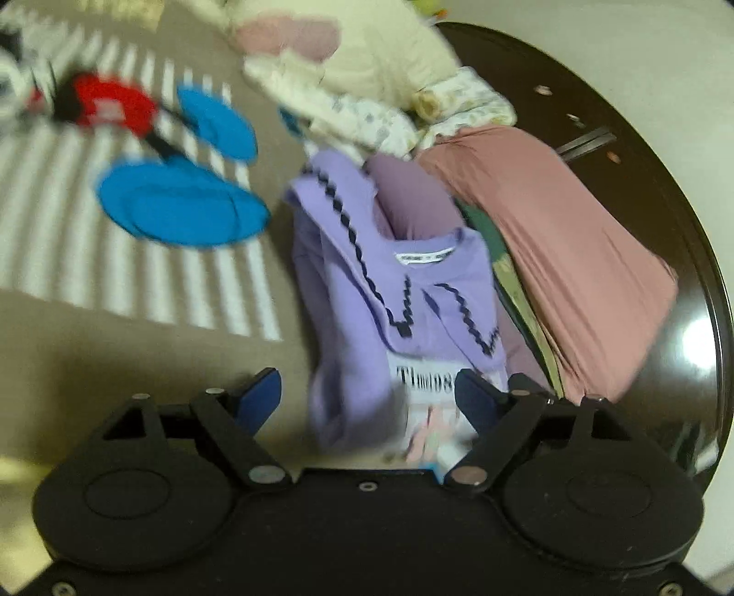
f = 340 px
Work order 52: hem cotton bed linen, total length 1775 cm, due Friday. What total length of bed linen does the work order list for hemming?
The work order lists a total length of 1775 cm.
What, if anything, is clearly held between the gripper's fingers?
Nothing clearly held
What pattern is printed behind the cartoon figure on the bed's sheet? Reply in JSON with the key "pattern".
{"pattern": "stripes"}
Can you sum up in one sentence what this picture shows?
A black gripper is positioned over a bed with a cartoon-print sheet, where folded clothes lie near a dark, glossy curved wooden edge.
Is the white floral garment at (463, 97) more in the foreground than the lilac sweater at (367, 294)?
No
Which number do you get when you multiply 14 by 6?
Eighty-four
